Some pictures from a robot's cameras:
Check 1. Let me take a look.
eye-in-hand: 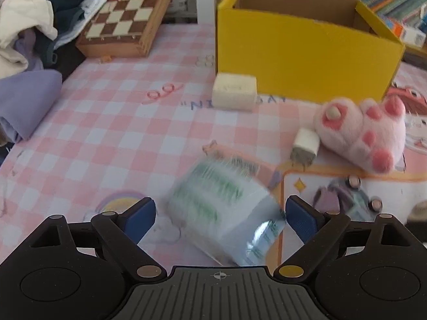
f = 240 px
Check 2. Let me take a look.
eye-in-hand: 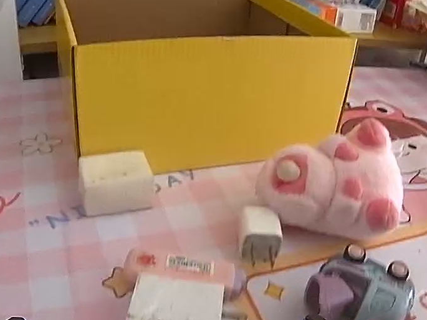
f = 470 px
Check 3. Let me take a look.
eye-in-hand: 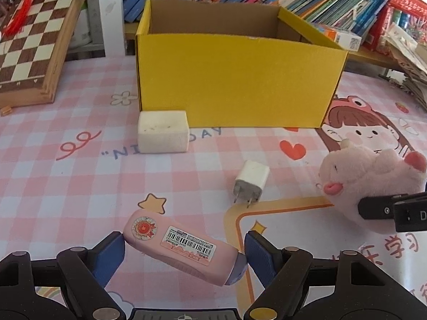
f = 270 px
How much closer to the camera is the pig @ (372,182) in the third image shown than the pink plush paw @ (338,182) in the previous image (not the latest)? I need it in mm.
115 mm
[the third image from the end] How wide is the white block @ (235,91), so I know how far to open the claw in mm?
55 mm
